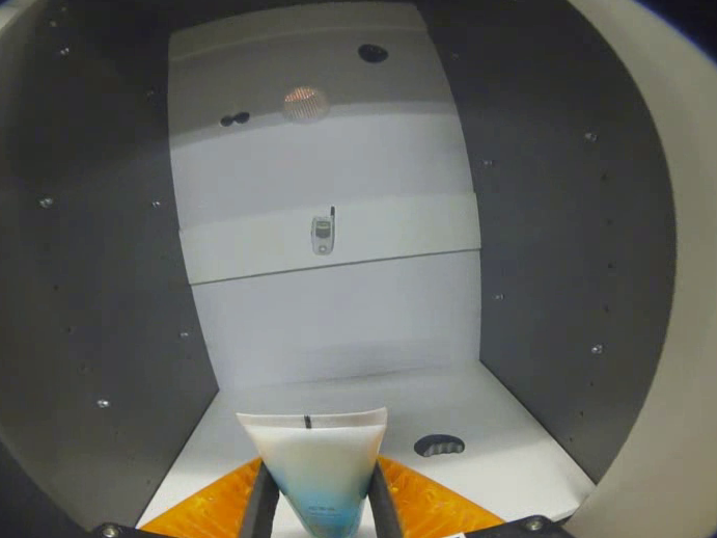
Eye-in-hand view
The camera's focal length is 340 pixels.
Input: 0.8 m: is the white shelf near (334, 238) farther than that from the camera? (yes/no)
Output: no
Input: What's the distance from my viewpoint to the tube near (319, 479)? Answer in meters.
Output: 0.095
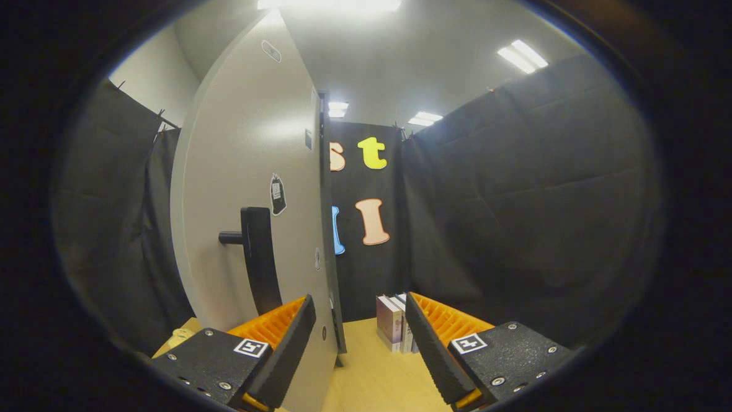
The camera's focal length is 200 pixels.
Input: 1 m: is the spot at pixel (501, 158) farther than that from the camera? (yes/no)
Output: no
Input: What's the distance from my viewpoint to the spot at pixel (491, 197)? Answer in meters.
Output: 0.753
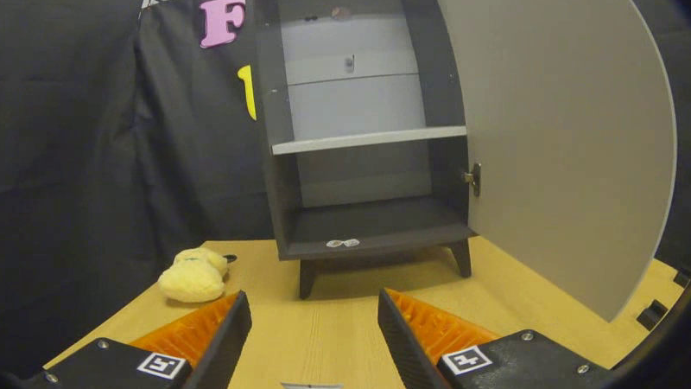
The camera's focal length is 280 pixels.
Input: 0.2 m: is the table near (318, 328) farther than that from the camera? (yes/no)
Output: yes
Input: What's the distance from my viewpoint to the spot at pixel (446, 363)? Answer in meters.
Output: 0.072
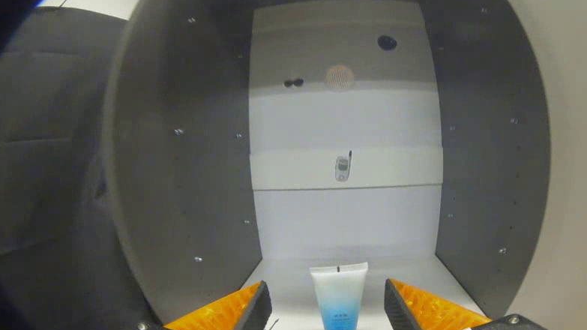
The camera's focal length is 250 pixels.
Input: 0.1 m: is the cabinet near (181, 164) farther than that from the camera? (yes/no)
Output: yes
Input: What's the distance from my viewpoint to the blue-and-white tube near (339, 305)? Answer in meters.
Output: 0.177
